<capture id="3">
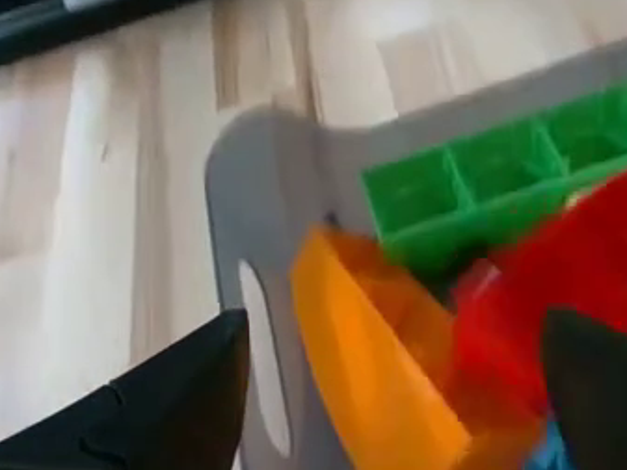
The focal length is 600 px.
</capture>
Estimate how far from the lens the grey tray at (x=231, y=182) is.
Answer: approximately 17.7 cm
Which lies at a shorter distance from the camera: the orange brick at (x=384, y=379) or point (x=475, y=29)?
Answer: the orange brick at (x=384, y=379)
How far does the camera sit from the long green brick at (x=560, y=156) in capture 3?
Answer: approximately 19.0 cm
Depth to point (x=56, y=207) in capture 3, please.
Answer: approximately 30.7 cm
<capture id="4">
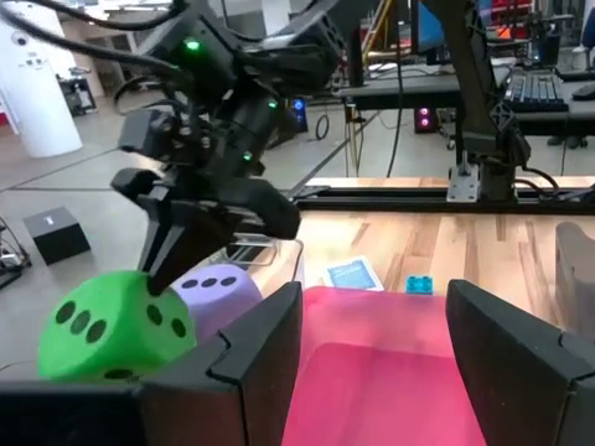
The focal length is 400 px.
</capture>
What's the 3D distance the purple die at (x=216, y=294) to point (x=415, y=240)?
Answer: approximately 33.0 cm
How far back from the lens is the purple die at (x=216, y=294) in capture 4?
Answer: approximately 41.3 cm
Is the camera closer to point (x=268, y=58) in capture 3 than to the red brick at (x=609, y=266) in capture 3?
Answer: no
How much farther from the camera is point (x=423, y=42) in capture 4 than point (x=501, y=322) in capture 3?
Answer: 77.2 cm
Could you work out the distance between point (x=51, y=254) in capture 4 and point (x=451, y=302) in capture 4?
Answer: approximately 326.5 cm
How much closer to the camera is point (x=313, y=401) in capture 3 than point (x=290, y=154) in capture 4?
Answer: 413.8 cm
